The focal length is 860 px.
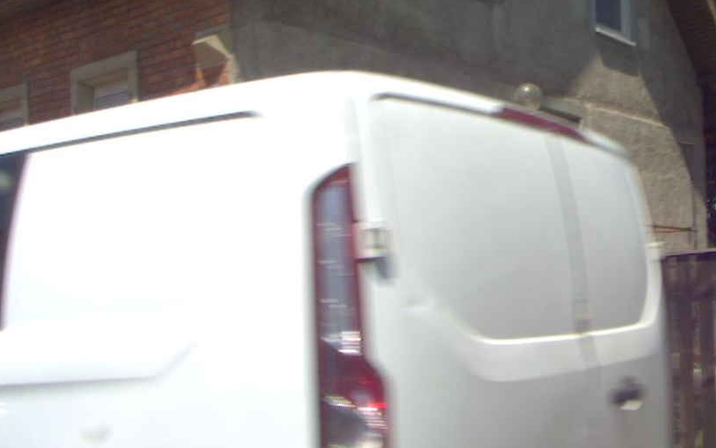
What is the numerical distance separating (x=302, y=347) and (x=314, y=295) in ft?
0.38

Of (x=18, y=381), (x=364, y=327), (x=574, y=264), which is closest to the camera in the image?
(x=364, y=327)

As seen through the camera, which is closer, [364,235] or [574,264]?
[364,235]

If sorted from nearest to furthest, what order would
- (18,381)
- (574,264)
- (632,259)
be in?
1. (574,264)
2. (18,381)
3. (632,259)

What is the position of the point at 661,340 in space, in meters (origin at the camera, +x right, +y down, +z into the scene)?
(1.01, 0.37, 2.73)

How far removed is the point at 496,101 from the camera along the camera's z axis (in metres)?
2.28

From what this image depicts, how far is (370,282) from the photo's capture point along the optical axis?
1.95m

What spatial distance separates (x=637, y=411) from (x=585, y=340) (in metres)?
0.37

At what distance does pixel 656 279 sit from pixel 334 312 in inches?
57.1

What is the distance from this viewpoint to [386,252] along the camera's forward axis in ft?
6.25

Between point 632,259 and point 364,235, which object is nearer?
point 364,235

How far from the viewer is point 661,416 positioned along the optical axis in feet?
8.60

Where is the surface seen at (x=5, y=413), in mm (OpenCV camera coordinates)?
(-934, 501, 2521)

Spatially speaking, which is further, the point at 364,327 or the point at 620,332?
the point at 620,332

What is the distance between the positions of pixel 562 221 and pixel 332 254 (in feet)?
2.40

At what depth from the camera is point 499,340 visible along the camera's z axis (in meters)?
2.04

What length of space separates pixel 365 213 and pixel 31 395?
106 cm

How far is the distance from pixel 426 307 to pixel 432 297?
4 centimetres

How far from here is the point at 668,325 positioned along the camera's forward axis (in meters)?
2.79

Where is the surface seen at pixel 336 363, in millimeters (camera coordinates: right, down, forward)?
(-44, 290, 1873)

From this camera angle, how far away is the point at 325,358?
1.88 m

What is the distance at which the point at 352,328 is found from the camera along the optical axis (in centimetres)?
188

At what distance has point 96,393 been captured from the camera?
2.26 m
